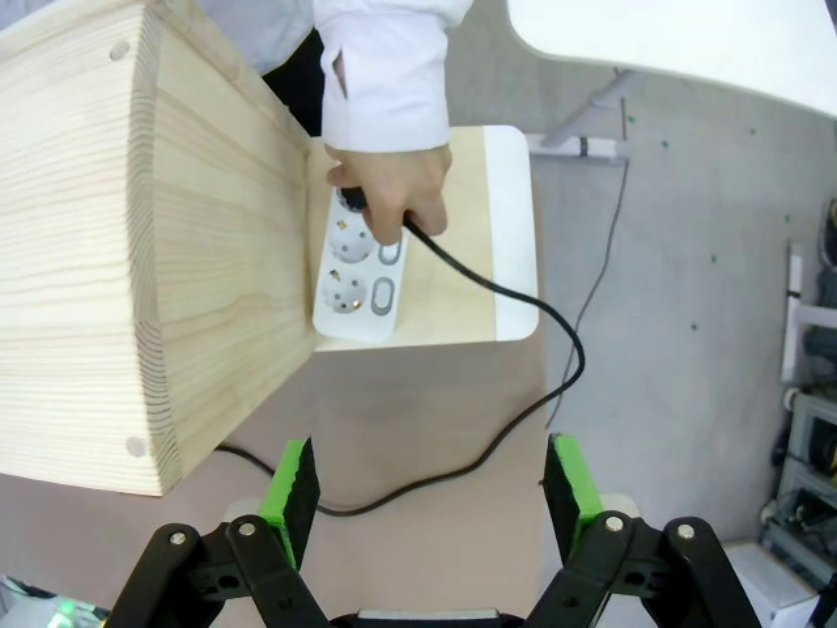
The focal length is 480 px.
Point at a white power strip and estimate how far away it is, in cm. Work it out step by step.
Pixel: (361, 271)
Edge pixels: (320, 261), (401, 275)
Span in pixels = sqrt((401 - 320)**2 + (275 - 261)**2) = 82 px
Actual span ~ 6.8 cm
Distance = focal length * actual span / span in pixels = 480 * 6.8 / 82 = 39.8 cm
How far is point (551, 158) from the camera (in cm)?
134.9
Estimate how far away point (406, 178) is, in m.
0.289
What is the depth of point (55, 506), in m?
0.505
